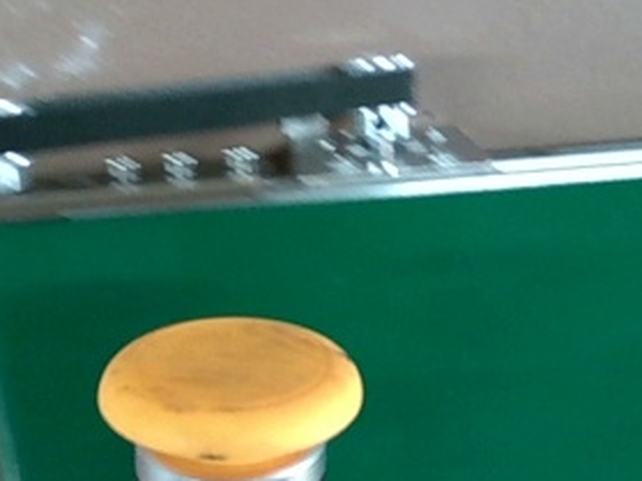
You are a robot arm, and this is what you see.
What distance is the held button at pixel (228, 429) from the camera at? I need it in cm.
The held button at pixel (228, 429) lies at roughly 12.2 centimetres from the camera.
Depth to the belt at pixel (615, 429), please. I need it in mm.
The distance between the lens and the belt at pixel (615, 429) is 231 millimetres.
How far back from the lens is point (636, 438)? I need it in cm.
Point (636, 438) sits 23.1 centimetres from the camera.
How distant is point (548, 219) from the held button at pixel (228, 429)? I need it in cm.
As the crow flies, the held button at pixel (228, 429) to point (548, 219) is 11.8 centimetres.
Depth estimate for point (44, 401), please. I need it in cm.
Along the camera's viewing axis, point (44, 401) is 22.6 centimetres out.
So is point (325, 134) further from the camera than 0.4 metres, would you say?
No
